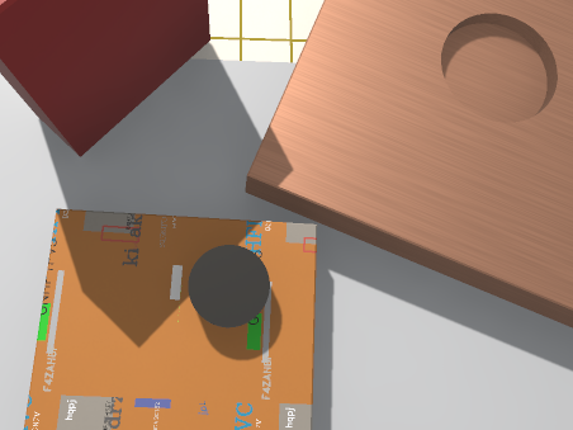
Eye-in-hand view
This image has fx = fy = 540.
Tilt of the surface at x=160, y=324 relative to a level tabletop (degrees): 0
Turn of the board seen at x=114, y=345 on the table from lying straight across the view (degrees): 88
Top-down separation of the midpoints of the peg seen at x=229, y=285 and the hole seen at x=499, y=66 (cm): 11.0
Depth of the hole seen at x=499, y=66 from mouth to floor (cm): 0.6
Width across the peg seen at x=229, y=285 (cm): 2.2
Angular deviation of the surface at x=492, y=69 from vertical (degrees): 90
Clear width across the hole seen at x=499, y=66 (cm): 3.9
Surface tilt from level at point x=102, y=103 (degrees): 90
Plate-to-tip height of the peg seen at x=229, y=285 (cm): 0.9
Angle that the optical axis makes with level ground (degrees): 76
